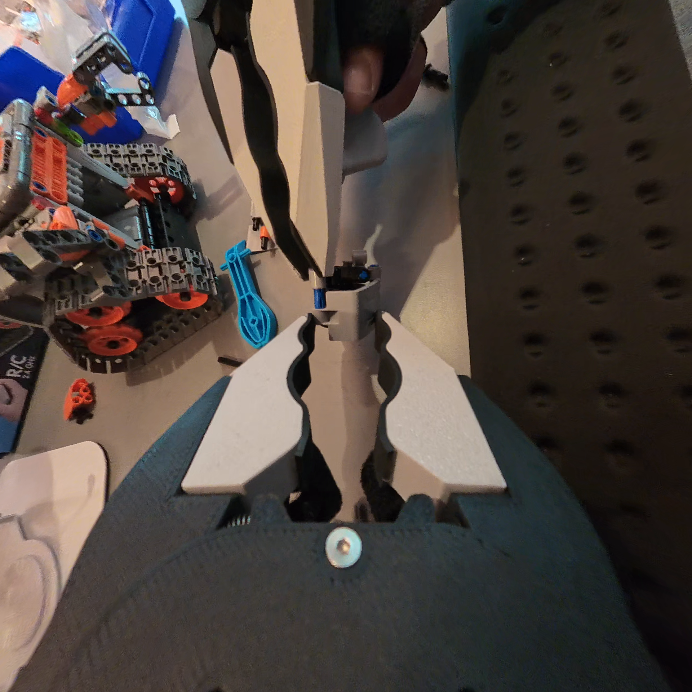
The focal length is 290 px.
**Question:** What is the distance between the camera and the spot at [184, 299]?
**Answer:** Close to 212 mm.

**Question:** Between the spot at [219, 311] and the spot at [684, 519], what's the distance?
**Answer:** Best guess: 263 mm.

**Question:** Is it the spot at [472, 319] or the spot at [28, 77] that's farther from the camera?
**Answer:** The spot at [28, 77] is the farther one.

